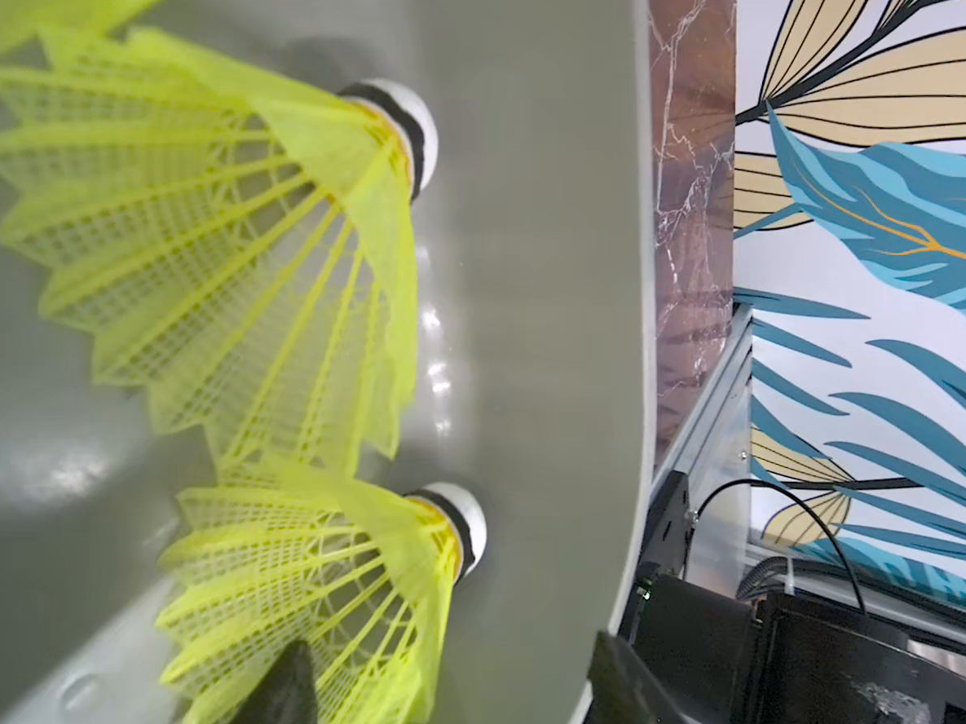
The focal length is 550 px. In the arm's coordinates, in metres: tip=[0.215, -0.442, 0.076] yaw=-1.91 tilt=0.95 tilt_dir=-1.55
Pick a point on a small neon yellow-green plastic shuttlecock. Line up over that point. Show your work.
Small neon yellow-green plastic shuttlecock: pixel (316, 558)
Where the gripper would land: (284, 564)
Offset right in the image ≈ 0.005 m
Offset up in the image ≈ 0.001 m
Image right, in the arm's axes = (cos(yaw), sin(yaw)) = (cos(-1.91), sin(-1.91)) = (-0.333, -0.943)
Image up, in the arm's axes = (-sin(yaw), cos(yaw)) = (0.943, -0.333)
Move = offset right × image right + offset up × image up = 0.005 × (-0.333, -0.943) + 0.001 × (0.943, -0.333) = (-0.001, -0.005) m
Target = tip + move = (0.215, -0.442) + (-0.001, -0.005) = (0.214, -0.447) m
Length of the move = √((-0.001)² + (-0.005)²) = 0.005 m
Lined up before moving (within 0.02 m)? 0.005 < 0.02, so yes
